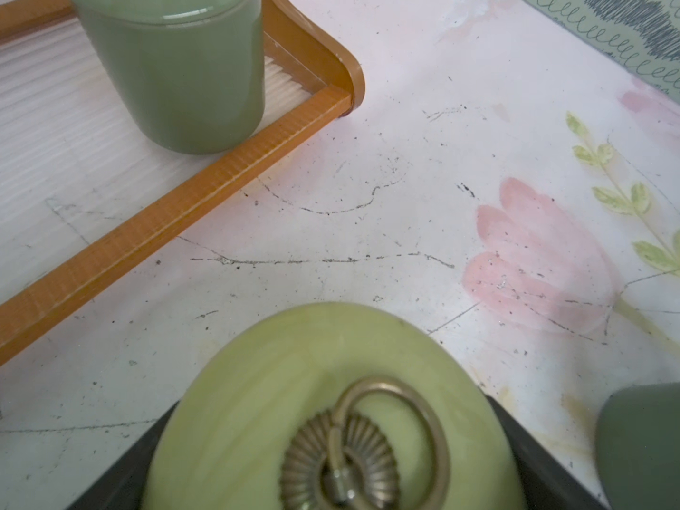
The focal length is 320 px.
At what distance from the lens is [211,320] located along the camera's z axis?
16.4cm

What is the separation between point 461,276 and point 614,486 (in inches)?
4.58

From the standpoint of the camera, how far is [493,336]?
0.617 feet

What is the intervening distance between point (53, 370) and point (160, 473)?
0.123m

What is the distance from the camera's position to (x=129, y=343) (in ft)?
0.506

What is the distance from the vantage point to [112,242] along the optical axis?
14.7 cm

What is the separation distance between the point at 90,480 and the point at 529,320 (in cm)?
22.9

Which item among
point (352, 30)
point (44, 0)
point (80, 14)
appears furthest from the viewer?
point (352, 30)

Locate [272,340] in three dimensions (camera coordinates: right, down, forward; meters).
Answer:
(-0.016, 0.018, 0.075)

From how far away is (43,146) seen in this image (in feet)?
0.592

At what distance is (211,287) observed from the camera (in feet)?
0.559

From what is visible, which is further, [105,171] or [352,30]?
[352,30]

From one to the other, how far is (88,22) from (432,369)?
15.9 cm

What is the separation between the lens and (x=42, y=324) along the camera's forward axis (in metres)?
0.131

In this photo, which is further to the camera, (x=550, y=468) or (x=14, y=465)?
(x=14, y=465)

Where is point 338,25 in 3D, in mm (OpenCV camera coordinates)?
(-1, -186, 266)

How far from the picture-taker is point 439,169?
0.743 ft

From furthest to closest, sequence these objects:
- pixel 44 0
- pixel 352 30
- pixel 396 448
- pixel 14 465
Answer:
pixel 352 30, pixel 44 0, pixel 14 465, pixel 396 448

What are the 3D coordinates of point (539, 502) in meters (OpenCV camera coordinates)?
(0.041, 0.047, 0.070)

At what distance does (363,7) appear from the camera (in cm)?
28.2

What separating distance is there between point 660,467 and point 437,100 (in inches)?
9.32

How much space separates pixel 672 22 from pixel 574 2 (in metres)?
0.096

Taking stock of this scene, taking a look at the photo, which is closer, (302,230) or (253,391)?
(253,391)
